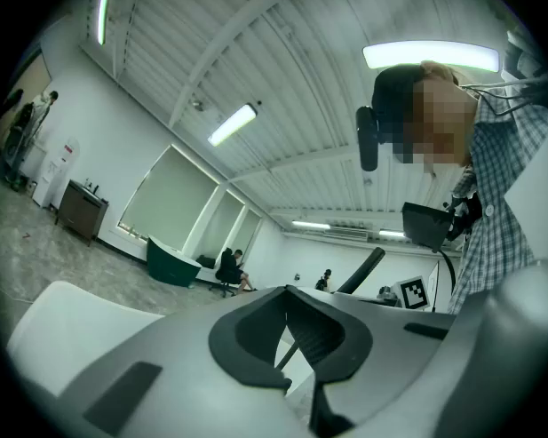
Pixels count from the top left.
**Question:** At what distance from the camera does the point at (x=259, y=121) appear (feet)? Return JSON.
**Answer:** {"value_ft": 6.3}

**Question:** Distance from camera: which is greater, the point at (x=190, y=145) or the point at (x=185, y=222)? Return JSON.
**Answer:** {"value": "point at (x=185, y=222)"}

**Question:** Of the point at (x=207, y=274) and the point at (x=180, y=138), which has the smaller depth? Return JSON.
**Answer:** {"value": "point at (x=180, y=138)"}

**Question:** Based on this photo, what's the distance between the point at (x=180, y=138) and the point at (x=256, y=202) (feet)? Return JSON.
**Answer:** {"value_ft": 8.9}

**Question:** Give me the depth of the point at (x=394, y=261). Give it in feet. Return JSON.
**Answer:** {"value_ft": 9.8}

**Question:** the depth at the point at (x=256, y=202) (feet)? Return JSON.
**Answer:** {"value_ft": 13.9}

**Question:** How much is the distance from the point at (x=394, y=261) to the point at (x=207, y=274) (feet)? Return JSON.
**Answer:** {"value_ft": 17.7}

